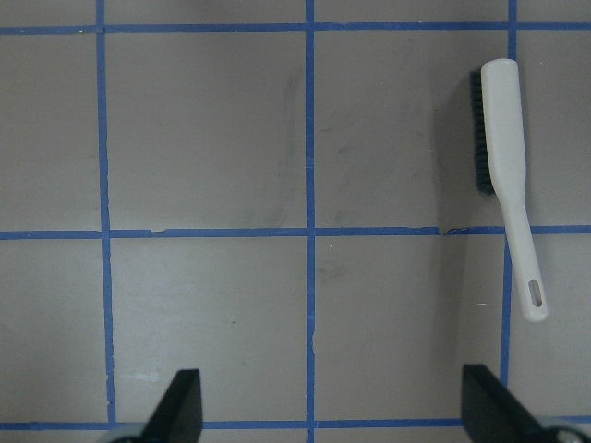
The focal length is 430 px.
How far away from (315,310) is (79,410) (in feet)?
1.033

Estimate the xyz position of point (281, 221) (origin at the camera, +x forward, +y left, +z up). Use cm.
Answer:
(50.7, 2.4, -0.4)

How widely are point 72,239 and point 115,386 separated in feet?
0.611

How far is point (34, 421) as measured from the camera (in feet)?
1.714

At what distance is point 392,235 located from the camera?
510mm

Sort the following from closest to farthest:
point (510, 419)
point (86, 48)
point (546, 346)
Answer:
point (510, 419), point (86, 48), point (546, 346)

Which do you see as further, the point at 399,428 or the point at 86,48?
the point at 399,428

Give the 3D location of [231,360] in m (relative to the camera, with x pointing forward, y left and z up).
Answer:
(0.519, 0.085, -0.173)

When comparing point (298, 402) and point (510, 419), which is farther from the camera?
point (298, 402)

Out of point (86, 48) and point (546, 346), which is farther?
point (546, 346)

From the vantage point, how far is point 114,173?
19.70 inches

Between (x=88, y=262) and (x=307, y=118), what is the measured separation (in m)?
0.311

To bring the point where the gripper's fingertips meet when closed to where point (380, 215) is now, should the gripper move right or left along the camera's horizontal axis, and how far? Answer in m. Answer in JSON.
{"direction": "right", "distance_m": 0.084}

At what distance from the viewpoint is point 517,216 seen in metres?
0.449

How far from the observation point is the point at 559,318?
1.703 ft

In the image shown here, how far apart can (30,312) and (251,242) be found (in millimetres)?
280

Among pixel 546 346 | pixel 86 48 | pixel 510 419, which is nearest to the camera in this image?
pixel 510 419

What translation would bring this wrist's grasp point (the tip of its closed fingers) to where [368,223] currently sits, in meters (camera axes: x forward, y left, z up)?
(0.349, -0.070, 0.054)

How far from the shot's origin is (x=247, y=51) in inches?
19.38

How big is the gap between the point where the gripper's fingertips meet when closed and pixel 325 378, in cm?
38.7

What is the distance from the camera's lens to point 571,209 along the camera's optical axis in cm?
51.0

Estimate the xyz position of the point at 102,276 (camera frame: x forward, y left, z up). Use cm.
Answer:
(50.9, 23.8, -6.9)

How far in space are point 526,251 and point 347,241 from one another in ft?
0.625

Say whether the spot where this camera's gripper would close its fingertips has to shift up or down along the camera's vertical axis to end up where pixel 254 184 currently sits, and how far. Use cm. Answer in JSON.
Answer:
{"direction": "up", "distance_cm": 10.1}

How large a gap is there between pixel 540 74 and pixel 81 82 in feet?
1.753

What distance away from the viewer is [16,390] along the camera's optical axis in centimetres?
51.9

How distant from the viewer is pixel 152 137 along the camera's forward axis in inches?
19.61
